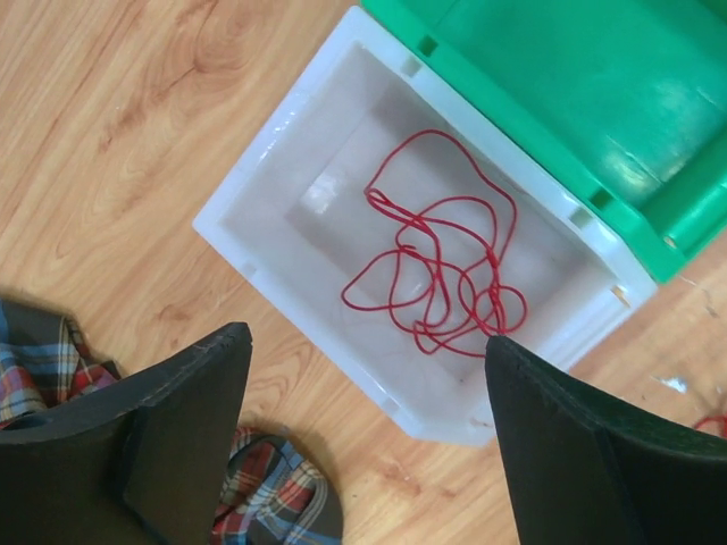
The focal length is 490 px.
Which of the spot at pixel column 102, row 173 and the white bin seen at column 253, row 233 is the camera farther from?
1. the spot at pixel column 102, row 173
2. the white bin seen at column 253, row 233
1.
